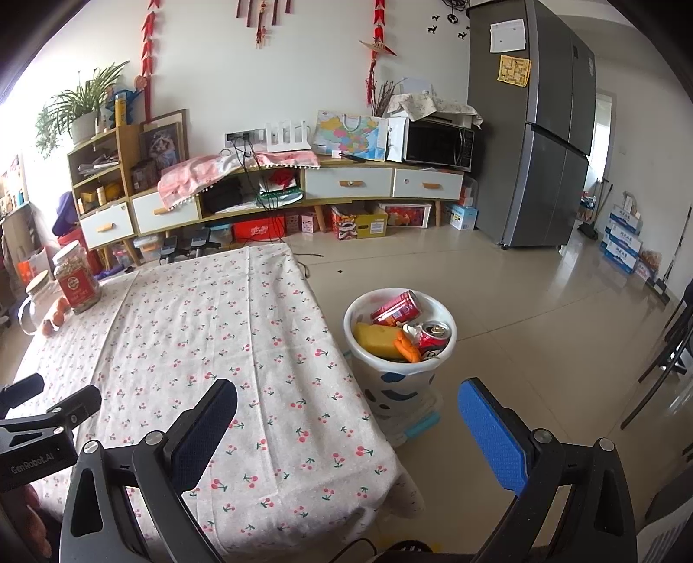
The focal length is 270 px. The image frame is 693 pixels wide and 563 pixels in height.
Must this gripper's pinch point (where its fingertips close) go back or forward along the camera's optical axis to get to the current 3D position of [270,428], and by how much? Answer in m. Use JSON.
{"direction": "forward", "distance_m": 0.131}

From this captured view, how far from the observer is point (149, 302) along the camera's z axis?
42.6 centimetres

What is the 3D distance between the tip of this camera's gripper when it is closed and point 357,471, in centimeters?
16.2

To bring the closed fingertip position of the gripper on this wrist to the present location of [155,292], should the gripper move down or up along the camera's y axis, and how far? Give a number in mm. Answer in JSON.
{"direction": "up", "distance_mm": 62}

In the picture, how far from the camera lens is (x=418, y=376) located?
391 mm

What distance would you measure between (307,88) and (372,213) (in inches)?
33.25

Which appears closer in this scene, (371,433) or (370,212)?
(371,433)

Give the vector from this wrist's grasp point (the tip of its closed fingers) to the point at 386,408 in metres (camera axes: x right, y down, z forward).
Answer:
(0.069, 0.153, 0.332)

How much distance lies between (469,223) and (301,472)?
1.76 m

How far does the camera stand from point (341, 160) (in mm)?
1209

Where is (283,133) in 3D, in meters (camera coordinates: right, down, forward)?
(-0.351, -0.924, 1.192)

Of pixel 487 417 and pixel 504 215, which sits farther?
pixel 504 215

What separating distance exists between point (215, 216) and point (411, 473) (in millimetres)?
1320

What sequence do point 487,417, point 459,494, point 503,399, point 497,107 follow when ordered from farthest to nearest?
point 497,107, point 503,399, point 459,494, point 487,417

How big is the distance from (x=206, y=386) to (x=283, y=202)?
1.09m

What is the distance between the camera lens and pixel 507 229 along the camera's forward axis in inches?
53.18

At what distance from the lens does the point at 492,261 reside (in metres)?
1.29

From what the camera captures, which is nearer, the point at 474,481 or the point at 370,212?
the point at 474,481

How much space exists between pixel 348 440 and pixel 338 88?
161.1 centimetres

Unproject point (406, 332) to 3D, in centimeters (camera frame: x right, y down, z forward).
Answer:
(10.2, 4.8, 45.8)

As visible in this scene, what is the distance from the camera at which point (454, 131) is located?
1162mm

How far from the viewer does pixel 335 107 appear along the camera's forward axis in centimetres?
120.3

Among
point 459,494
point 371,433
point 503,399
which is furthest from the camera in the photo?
point 503,399

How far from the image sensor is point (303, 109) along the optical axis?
1172mm

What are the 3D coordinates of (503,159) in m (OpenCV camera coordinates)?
(0.913, -0.857, 1.202)

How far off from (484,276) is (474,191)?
2.351 feet

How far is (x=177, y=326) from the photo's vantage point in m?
0.38
